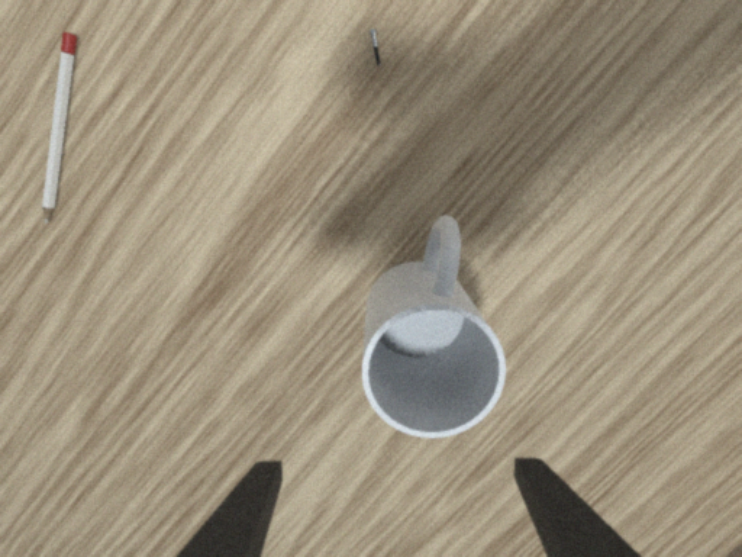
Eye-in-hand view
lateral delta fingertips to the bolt Just about 0.7 centimetres left.
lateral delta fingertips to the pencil Just about 20.1 centimetres left.
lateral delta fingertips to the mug Just about 3.1 centimetres right.
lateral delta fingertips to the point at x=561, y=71 Just about 10.7 centimetres right.
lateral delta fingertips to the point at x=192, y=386 Just about 13.5 centimetres left.
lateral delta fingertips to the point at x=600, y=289 Just about 14.4 centimetres right.
